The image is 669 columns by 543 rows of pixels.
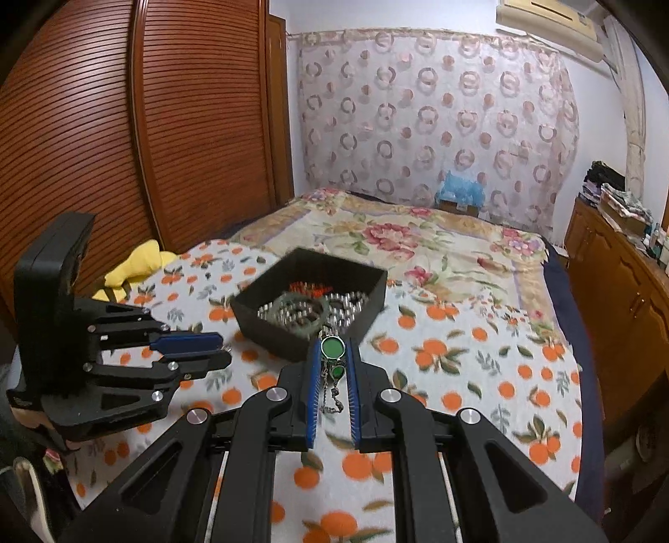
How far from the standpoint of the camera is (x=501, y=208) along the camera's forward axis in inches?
63.70

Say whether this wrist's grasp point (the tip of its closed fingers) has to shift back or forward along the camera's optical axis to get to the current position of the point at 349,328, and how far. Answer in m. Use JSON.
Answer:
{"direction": "forward", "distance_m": 0.096}

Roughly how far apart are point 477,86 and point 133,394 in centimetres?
217.6

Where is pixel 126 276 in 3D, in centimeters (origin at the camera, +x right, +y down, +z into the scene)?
(-57.4, -1.4, 54.5)

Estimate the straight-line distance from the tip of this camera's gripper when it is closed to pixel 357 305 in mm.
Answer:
188

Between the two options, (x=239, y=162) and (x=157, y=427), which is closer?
(x=157, y=427)

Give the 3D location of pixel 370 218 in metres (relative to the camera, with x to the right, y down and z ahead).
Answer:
(0.191, -0.322, 1.276)

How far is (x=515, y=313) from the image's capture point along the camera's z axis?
0.661 m

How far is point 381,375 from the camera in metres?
0.092

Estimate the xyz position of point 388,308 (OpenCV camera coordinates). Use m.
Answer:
(0.070, 0.034, 0.317)

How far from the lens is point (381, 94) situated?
158.2 cm

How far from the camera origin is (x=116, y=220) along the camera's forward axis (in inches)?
25.72

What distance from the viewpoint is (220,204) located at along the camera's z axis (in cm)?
106.1

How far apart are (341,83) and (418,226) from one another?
1.457 m

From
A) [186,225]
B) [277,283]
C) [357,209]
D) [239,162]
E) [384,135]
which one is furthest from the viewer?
[384,135]

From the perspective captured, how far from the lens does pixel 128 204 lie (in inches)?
26.89

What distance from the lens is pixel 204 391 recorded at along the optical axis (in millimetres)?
228

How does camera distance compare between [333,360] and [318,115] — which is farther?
[318,115]

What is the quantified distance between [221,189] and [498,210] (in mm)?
1883

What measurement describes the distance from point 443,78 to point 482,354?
1993 millimetres

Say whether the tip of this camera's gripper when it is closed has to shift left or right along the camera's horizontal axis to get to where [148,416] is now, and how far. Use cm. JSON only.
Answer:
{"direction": "left", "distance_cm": 10.4}

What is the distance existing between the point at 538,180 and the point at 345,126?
1.600 m

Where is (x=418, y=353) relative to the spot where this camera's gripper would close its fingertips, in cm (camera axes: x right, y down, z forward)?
(9.1, 4.0, 13.1)

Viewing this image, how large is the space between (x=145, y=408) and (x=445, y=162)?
2109mm

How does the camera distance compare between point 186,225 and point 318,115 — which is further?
point 318,115

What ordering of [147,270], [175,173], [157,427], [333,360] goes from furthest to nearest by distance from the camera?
1. [175,173]
2. [147,270]
3. [157,427]
4. [333,360]

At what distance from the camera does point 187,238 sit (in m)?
0.939
